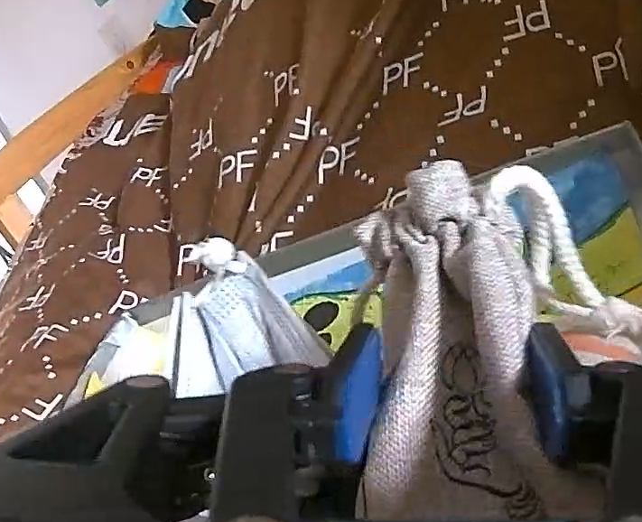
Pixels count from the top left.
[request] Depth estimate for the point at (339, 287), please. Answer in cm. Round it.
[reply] 38
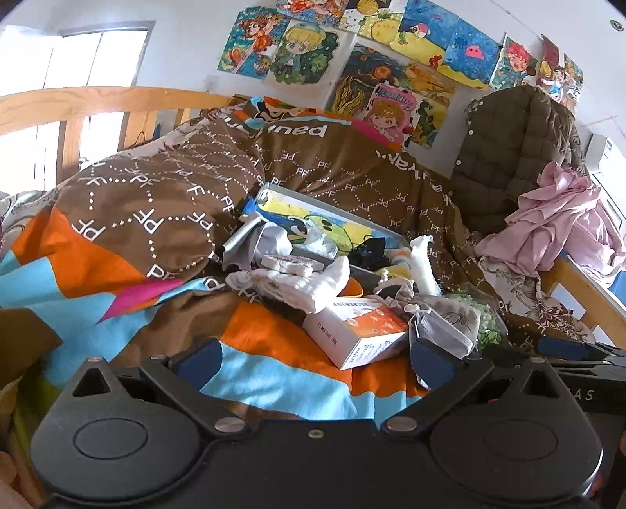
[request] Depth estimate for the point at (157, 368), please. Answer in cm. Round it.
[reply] 8
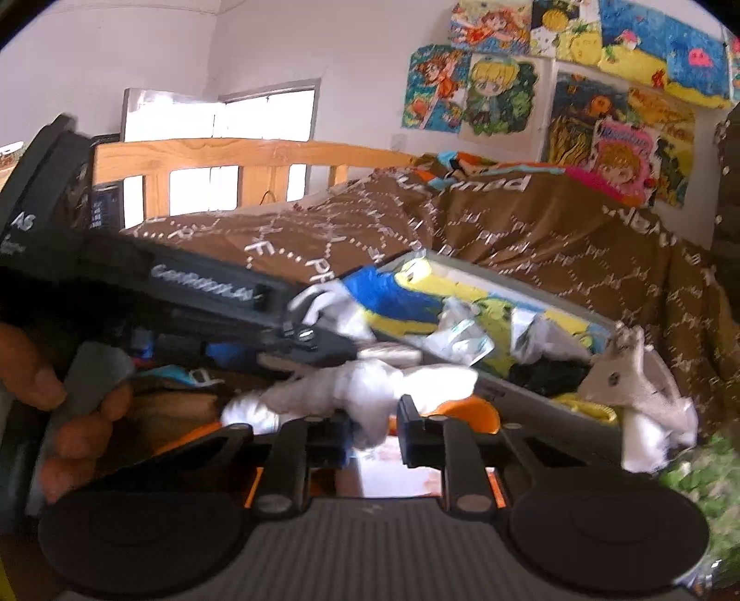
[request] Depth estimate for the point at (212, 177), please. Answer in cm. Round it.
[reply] 181
